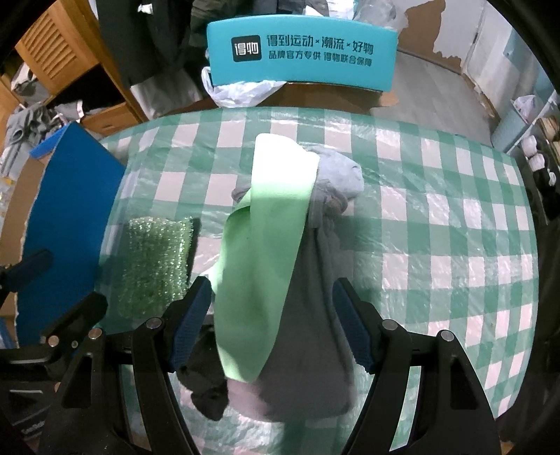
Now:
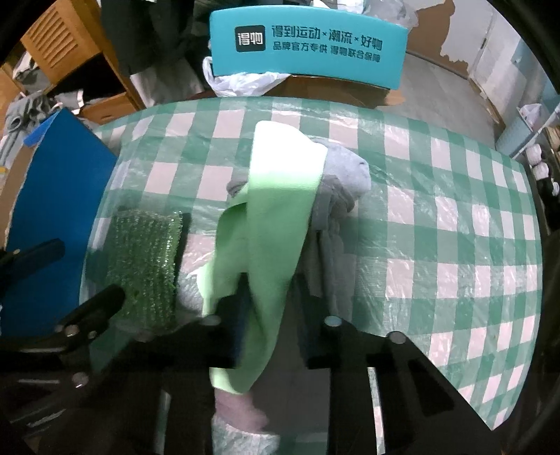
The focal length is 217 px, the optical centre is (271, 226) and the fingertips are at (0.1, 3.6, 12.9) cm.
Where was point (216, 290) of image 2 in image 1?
[225, 287]
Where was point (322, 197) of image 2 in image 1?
[316, 199]
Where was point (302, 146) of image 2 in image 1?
[297, 157]
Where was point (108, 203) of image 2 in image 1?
[119, 211]
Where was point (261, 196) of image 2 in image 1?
[262, 204]
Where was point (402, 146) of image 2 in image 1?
[393, 148]
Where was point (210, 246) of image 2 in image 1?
[219, 248]
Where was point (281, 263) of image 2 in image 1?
[281, 262]
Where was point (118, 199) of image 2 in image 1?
[129, 207]
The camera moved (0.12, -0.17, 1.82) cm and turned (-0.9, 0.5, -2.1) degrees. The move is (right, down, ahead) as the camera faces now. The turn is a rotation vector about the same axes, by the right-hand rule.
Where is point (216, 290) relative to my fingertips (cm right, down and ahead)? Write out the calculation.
Same point in image 1: (225, 287)
Lens distortion: small
Corrected for the turn = (225, 287) rotated by (0.9, -0.5, 2.1) degrees = (221, 282)
Parallax in y = 282 - 290 = -8 px, too small to triangulate
Estimated depth ≈ 12.8 cm
Right of the camera ≈ -3.4 cm
Down from the camera ≈ 4.0 cm
Offset = (right, down, depth) - fingertips = (-3.4, 4.0, 12.8) - (0.1, 3.6, 12.9) = (-3.5, 0.4, -0.1) cm
Between the fingers? maybe
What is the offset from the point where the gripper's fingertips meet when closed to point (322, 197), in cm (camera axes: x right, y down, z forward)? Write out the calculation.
Same point in image 1: (316, 199)
Lens distortion: small
Corrected for the turn = (316, 199) rotated by (0.9, -0.5, 2.1) degrees = (315, 197)
Parallax in x = 315 - 322 = -7 px, too small to triangulate
Estimated depth ≈ 11.7 cm
Right of the camera = (x - centre x) × depth / focal length = (322 - 271) × 11.7 / 217 = 2.7 cm
Down from the camera = (y - centre y) × depth / focal length = (197 - 226) × 11.7 / 217 = -1.6 cm
Offset = (right, down, depth) - fingertips = (2.7, -1.6, 11.7) - (0.1, 3.6, 12.9) = (2.6, -5.2, -1.2) cm
Between the fingers? no
